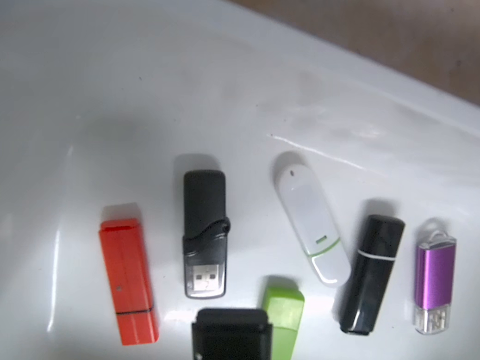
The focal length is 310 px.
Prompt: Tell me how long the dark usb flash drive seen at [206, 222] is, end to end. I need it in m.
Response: roughly 0.055 m

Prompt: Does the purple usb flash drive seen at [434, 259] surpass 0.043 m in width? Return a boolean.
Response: false

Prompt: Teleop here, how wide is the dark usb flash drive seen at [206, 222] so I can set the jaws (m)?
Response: roughly 0.018 m

